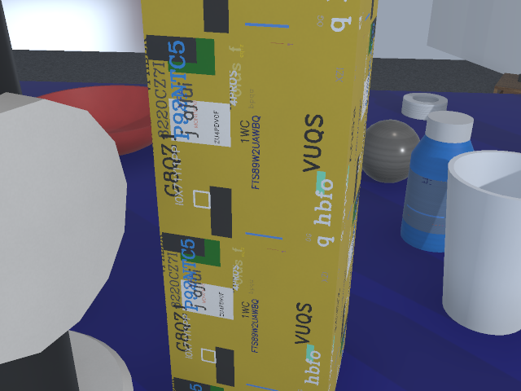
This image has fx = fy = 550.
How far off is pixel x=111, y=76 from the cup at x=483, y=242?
~4125 millimeters
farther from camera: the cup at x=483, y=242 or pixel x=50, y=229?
the cup at x=483, y=242
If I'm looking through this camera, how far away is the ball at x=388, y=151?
~471 millimeters
